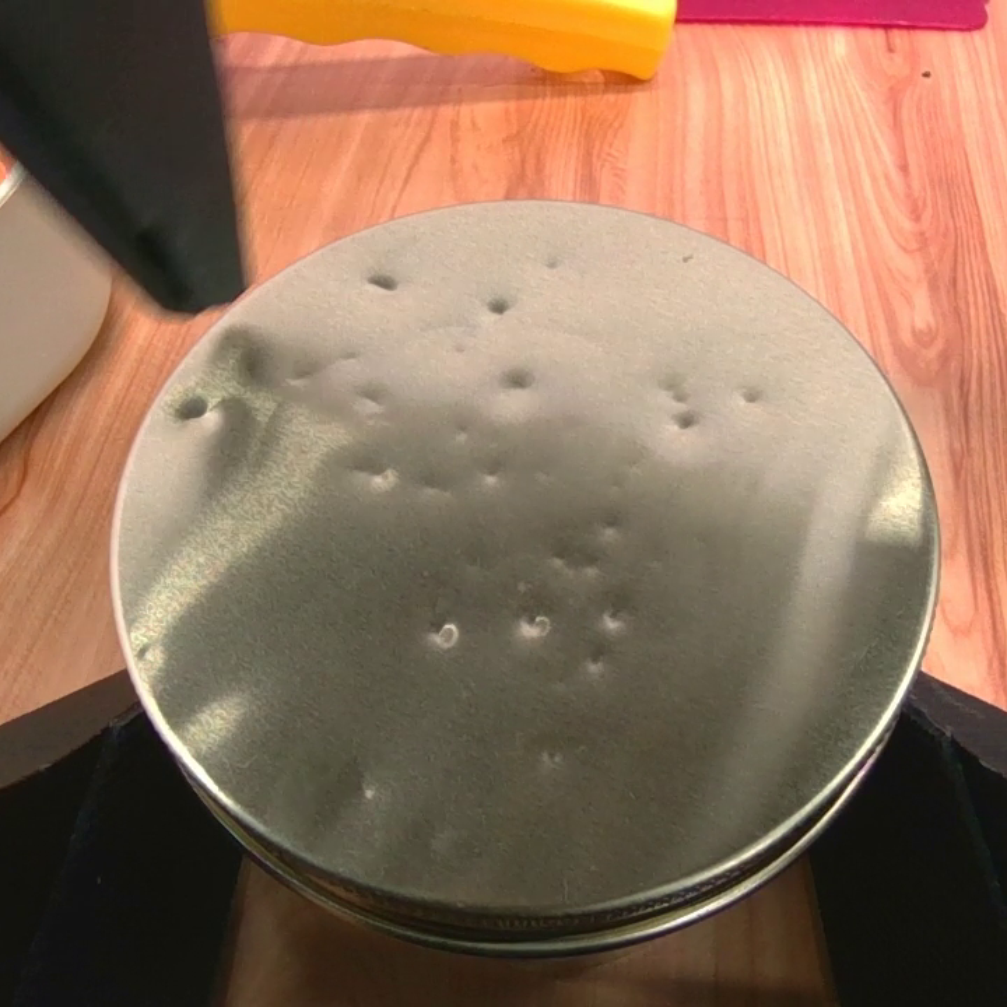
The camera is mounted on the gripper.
Estimate the round metal lid near (523, 564)'s real width, not how big it looks in the image.
0.076 metres.
What is the depth value of the round metal lid near (523, 564)?
0.083 metres.
